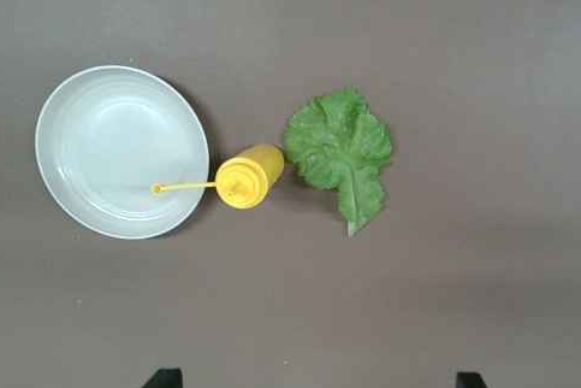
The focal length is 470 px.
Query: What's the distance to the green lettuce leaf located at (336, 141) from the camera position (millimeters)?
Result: 543 mm
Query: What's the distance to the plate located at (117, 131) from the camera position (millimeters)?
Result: 542 mm
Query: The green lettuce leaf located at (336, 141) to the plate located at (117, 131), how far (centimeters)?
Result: 25.7 cm
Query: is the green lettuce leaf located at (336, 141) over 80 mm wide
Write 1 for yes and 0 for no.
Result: 1
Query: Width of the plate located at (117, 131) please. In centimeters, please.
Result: 19.8 cm
